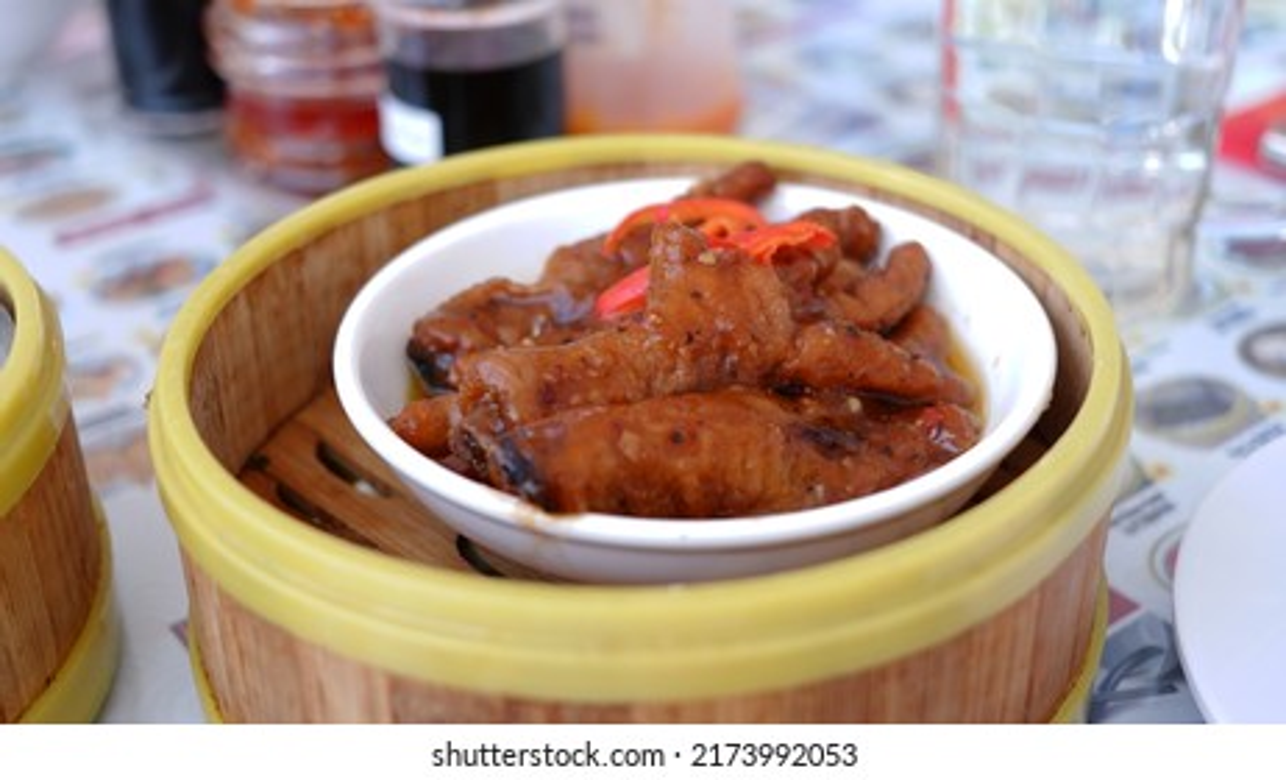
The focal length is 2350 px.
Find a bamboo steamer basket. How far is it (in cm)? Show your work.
Position in the image: (560, 647)
Opposite edges: (160, 472), (1095, 547)
Size in the image = sqrt((1095 - 160)^2 + (547 - 472)^2) = 938 px
Actual size ≈ 14.7 cm
Depth = focal length * actual size / size in the image = 2350 * 14.7 / 938 = 36.8 cm
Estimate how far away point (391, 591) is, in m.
0.35
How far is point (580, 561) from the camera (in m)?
0.38
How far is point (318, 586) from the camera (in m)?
0.36
